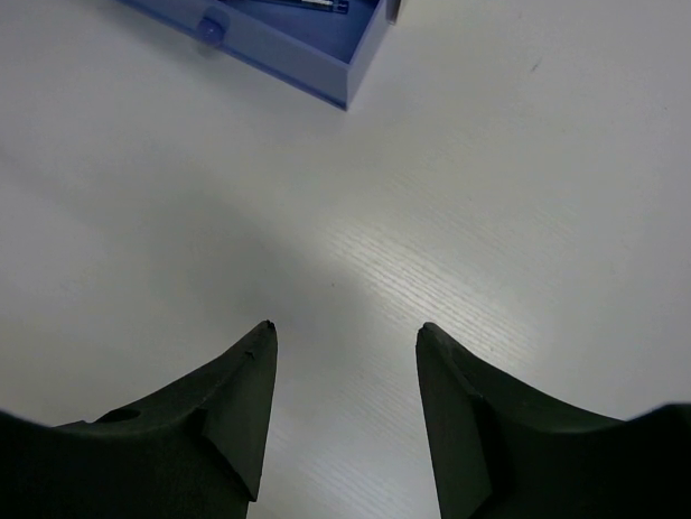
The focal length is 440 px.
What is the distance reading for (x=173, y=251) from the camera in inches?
14.12

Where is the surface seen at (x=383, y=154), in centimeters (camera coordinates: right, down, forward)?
(3.1, -8.5, 35.9)

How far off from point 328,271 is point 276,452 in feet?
0.498

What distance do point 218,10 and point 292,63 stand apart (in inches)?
2.29

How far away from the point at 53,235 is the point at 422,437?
0.342 metres

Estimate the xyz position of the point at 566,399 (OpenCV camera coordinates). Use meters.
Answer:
(0.180, 0.114, 0.352)

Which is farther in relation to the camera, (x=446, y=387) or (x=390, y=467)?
(x=390, y=467)

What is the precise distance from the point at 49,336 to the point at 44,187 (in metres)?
0.121

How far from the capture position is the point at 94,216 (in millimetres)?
360

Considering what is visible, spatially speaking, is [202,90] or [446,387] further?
[202,90]

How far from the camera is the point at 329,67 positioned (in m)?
0.298

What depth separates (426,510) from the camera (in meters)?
0.350

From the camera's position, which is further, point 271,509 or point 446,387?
point 271,509

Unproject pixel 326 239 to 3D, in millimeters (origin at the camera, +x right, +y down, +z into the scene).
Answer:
(-15, -16, 358)

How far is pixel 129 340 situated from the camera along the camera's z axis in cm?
35.7

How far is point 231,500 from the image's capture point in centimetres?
8.9

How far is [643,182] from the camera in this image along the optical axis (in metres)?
0.356

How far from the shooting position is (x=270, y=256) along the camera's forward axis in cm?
35.8

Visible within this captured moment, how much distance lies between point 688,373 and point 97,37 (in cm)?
55.8

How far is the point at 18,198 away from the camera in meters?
0.361
